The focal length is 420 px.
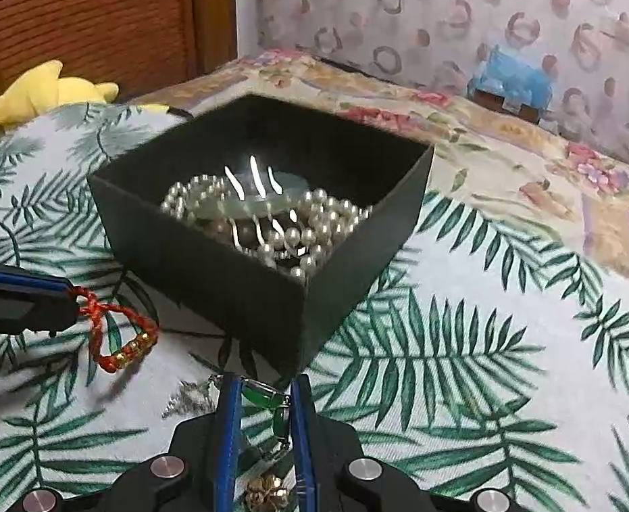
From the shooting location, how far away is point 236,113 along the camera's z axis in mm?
253

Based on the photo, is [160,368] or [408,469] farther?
[160,368]

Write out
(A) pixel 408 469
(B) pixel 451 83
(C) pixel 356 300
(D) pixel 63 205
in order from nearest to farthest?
(A) pixel 408 469 < (C) pixel 356 300 < (D) pixel 63 205 < (B) pixel 451 83

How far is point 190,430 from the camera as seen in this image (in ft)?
0.297

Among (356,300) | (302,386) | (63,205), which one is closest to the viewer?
(302,386)

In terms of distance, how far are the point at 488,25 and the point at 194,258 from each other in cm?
196.9

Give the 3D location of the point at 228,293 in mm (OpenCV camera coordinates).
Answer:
(-34, 15, 161)

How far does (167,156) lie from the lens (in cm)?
22.0

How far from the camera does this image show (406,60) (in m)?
1.863

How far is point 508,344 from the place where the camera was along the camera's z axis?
0.188 metres

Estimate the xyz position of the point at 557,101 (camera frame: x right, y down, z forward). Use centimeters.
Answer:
(113.6, -72.1, 159.0)

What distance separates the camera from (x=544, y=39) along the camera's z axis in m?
1.481

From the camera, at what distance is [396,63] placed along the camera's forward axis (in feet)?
6.222

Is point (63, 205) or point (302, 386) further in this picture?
point (63, 205)

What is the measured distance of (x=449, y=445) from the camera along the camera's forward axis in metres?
0.149

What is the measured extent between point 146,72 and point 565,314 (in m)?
1.273

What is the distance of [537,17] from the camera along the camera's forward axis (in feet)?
4.734

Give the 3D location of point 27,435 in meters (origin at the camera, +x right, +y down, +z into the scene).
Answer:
(-0.121, 0.076, 0.134)

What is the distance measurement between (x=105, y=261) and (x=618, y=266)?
2.961 ft

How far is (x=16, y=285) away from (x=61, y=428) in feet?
0.208

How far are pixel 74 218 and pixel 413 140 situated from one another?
0.218 m

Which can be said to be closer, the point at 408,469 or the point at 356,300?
the point at 408,469

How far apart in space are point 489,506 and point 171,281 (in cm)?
16.1
